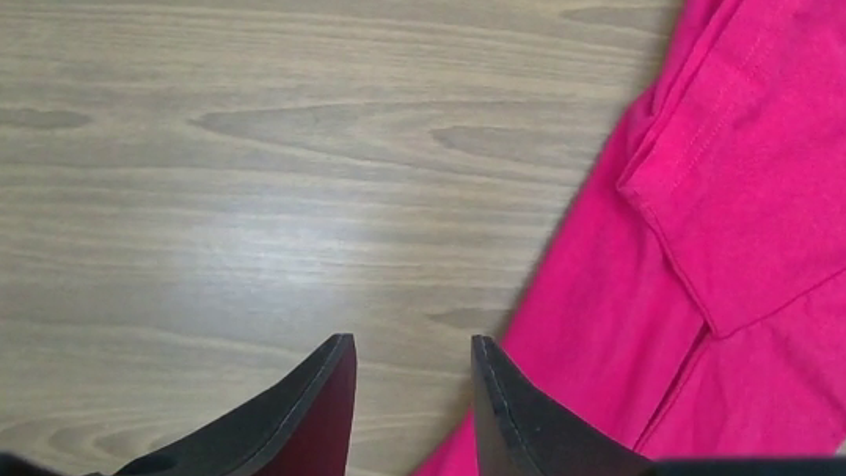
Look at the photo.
Query: Does the end effector need a leftward or rightward shift to align with the pink cloth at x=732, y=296?
[A] right
[B] left
Result: A
Query: how far forward must the claw go to be level with the pink cloth
[A] 18.0 inches
[B] 4.3 inches
[C] 8.8 inches
[D] 2.1 inches
Result: B
